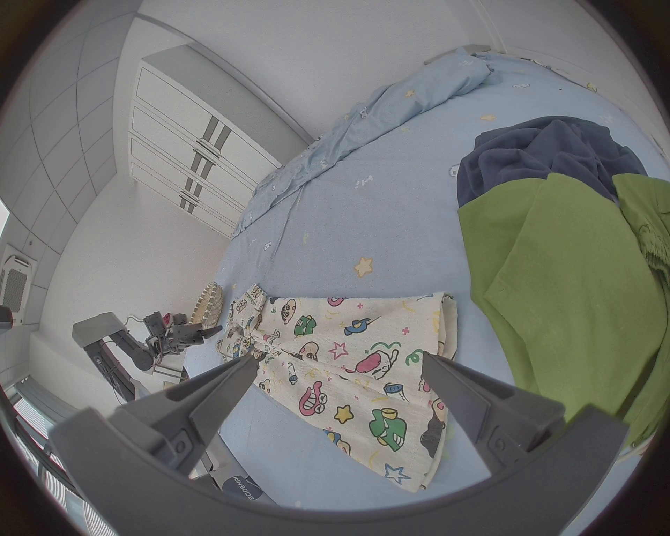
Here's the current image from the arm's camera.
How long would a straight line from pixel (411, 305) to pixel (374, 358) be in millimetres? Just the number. 73
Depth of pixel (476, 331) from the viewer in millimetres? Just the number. 144
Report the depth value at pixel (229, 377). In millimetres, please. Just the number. 64
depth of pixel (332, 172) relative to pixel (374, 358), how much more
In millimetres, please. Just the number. 382
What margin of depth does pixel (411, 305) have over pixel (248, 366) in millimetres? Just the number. 101
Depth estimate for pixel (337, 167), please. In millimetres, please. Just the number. 557
